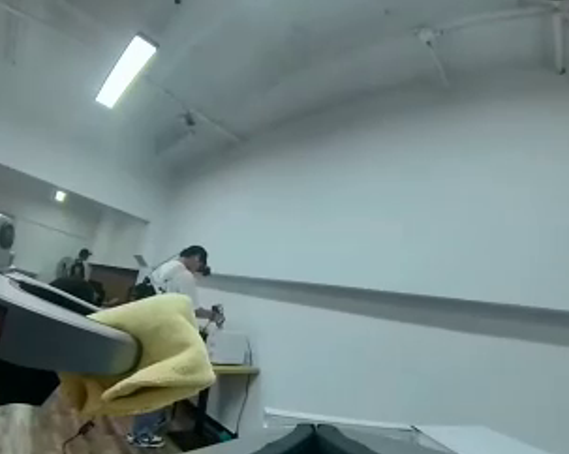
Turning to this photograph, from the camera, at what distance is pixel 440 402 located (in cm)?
117.7

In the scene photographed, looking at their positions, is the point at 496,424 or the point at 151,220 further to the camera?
the point at 151,220

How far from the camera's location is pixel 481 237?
1280 millimetres

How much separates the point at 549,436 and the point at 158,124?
4.56 m

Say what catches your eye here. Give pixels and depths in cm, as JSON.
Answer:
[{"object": "cloth", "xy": [149, 348], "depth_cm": 15.0}]

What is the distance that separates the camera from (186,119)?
2816 millimetres

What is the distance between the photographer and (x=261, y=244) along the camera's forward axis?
2.44 meters

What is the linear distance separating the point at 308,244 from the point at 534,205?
1.45 meters

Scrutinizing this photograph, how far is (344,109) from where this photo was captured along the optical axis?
235.5 centimetres

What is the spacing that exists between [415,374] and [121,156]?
4.24 metres

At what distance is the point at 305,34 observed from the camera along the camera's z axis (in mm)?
2011

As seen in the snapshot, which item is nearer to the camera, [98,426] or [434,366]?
[434,366]

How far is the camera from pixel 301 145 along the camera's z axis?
2550 mm

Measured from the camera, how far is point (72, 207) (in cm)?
394.2

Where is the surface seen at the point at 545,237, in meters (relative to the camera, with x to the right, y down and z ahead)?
(1.251, -0.008, 1.059)

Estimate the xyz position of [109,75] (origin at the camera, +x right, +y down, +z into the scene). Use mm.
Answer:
(-1515, -1360, 2251)

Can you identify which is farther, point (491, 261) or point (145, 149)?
point (145, 149)

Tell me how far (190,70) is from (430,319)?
2916mm
